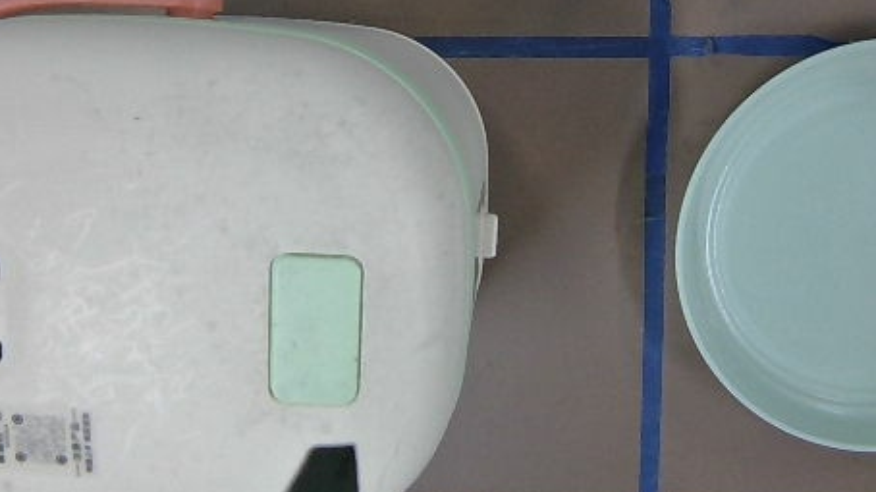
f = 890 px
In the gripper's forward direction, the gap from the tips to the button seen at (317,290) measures 9.6 cm.
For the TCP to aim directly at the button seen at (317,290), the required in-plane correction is 8.2 cm to the left and 0.6 cm up.
